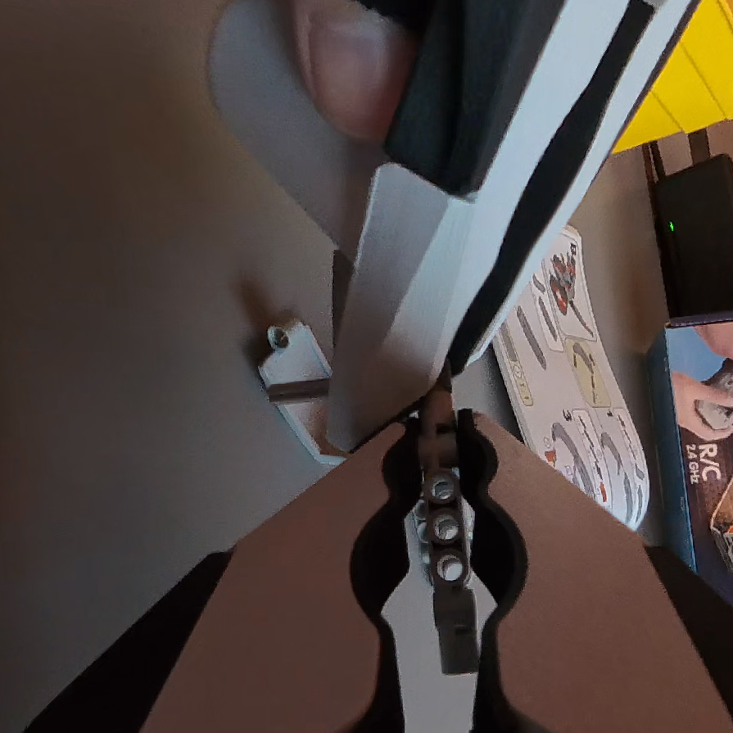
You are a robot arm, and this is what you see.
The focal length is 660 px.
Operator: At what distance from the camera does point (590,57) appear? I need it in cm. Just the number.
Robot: 10.2
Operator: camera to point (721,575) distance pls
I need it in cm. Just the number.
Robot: 34.4
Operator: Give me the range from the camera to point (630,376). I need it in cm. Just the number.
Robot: 41.5
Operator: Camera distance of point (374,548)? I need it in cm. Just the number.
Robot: 9.8
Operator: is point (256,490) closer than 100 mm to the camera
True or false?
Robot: False
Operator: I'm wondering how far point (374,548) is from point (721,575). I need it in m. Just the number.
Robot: 0.333
